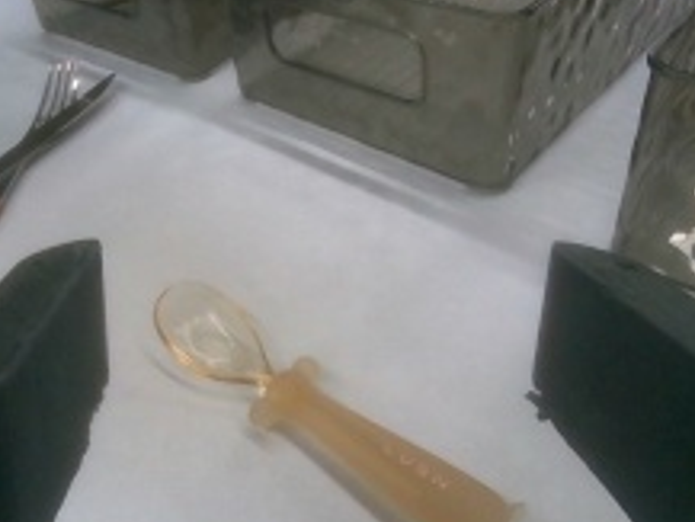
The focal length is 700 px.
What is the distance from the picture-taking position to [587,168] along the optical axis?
297 mm

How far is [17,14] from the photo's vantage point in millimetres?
454

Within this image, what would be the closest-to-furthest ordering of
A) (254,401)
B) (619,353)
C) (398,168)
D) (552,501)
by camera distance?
(619,353) < (552,501) < (254,401) < (398,168)

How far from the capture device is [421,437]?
211mm

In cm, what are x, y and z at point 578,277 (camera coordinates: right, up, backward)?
(2.9, -0.2, -9.5)

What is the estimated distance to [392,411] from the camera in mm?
218

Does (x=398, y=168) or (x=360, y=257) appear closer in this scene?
(x=360, y=257)

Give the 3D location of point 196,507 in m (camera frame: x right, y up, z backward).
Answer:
(-0.043, -0.070, -0.197)

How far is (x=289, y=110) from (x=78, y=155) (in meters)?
0.106

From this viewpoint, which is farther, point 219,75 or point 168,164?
point 219,75

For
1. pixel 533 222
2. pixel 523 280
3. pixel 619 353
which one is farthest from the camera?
pixel 533 222

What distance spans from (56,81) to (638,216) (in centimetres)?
31.0

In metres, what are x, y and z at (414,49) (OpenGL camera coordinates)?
(0.024, 0.079, -0.262)

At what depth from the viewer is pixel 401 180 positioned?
0.298 metres

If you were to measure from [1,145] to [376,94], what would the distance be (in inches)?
7.71

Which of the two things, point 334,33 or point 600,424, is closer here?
point 600,424

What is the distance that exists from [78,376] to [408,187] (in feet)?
0.728

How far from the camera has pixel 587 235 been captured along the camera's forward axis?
26.8 cm

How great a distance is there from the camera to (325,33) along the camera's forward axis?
0.944 feet

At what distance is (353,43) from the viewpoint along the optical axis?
281mm

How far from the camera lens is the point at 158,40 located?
362 mm

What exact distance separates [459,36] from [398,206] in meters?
0.071
